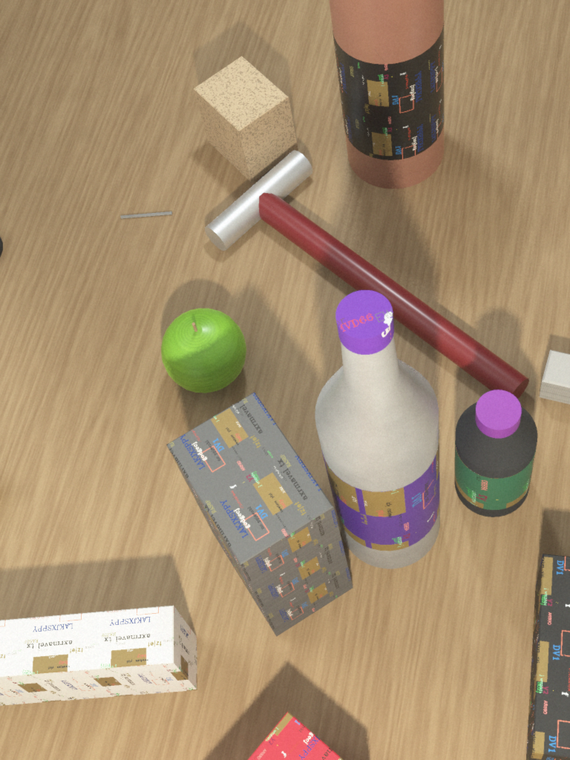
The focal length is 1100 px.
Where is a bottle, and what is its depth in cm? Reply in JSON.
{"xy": [494, 454], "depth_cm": 75.0}
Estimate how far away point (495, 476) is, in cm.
76.4
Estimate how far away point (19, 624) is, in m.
0.754
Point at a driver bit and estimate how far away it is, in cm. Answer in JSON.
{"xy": [146, 214], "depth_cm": 100.8}
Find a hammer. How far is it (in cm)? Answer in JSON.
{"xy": [356, 271], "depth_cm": 92.3}
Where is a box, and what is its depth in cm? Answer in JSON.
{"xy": [265, 512], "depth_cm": 68.1}
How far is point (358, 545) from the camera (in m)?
0.800
